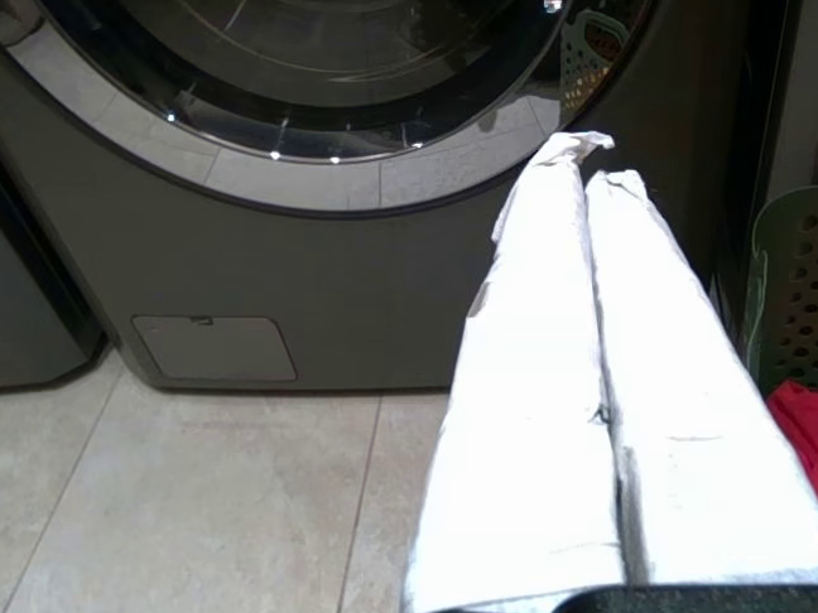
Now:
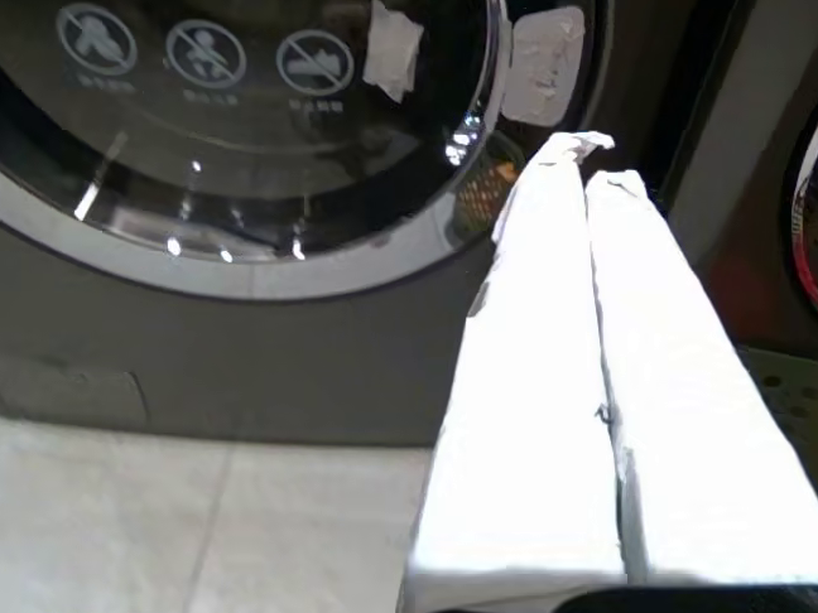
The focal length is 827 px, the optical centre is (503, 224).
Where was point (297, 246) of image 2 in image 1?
[410, 135]
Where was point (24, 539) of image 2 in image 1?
[191, 499]
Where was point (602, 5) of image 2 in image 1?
out of view
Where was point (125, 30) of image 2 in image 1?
out of view
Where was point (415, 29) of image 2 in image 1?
out of view
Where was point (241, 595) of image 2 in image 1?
[404, 537]
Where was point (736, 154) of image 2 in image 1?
out of view
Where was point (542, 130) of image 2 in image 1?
out of view
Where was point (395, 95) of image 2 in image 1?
out of view
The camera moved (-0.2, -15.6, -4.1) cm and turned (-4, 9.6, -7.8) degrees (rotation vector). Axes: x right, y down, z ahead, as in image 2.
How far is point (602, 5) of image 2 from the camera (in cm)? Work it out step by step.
Same point in image 1: out of view, so can't triangulate
Depth by eye ~ 55.9 cm
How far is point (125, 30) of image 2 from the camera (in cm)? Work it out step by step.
Same point in image 1: out of view, so can't triangulate
Depth by eye ~ 56.4 cm
